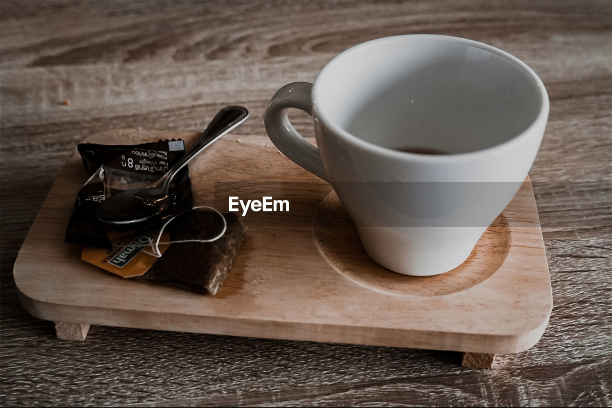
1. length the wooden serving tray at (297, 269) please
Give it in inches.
Roughly 8.9 in.
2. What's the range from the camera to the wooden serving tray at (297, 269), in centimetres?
Roughly 41.2 cm.
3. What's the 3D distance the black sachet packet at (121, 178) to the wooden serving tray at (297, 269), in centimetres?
Roughly 10.5 cm.
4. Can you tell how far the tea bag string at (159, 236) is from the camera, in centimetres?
Roughly 41.5 cm.
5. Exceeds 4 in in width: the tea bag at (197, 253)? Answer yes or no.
No.
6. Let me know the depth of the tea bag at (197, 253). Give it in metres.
Roughly 0.404 m.
